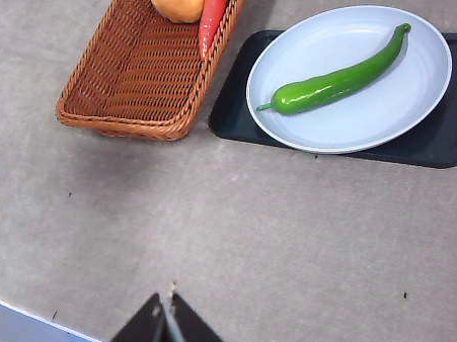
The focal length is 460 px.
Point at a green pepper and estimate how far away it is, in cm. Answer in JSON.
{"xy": [295, 97], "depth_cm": 46.8}
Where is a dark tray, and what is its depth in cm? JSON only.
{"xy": [442, 142], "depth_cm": 42.4}
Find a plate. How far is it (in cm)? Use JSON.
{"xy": [335, 38], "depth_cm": 51.0}
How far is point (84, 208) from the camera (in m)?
0.550
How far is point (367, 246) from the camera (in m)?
0.409
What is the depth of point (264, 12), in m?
0.590
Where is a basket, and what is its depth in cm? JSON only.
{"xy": [140, 79], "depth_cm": 60.0}
